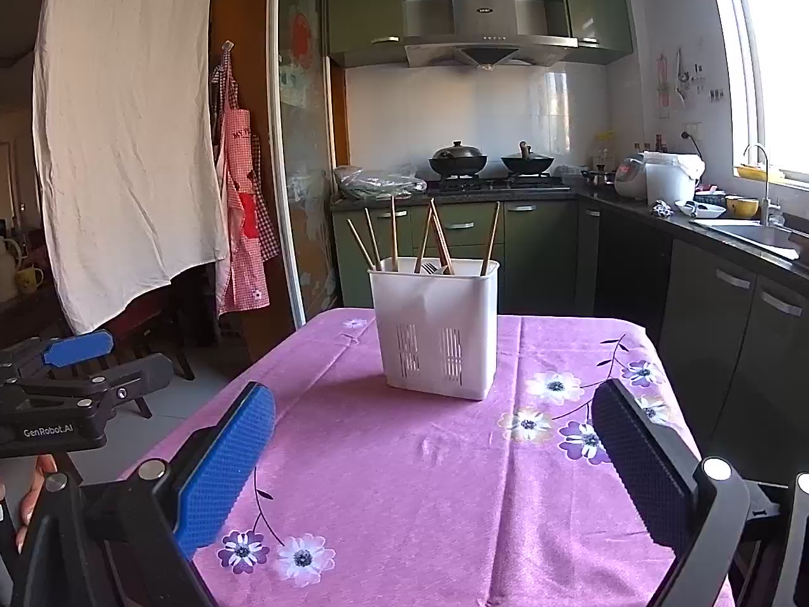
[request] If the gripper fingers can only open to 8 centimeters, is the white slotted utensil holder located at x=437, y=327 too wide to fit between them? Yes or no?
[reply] Yes
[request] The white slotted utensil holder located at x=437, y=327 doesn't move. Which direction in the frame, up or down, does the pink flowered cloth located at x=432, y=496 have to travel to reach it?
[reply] up
